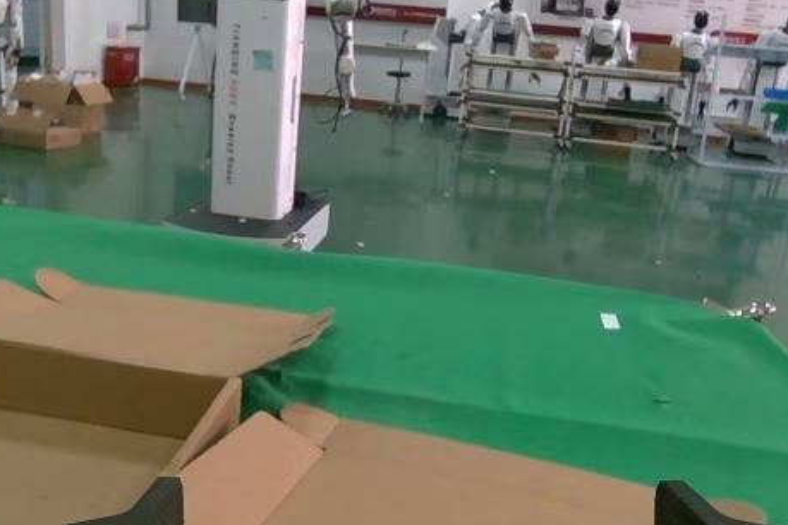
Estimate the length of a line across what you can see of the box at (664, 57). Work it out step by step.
Physical size: about 35.5 cm
Endpoints: (637, 54), (681, 60)
Size in the image = sqrt((681 - 637)^2 + (60 - 54)^2) = 44 px
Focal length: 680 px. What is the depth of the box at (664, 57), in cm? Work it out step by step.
Distance from the camera = focal length * physical size / size in the image = 680 * 35.5 / 44 = 548.6 cm
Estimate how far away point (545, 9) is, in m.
6.22
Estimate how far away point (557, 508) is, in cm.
40.9
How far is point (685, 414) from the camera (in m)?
0.53
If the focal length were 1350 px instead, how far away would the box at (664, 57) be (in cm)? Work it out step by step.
Distance from the camera = focal length * physical size / size in the image = 1350 * 35.5 / 44 = 1089.2 cm
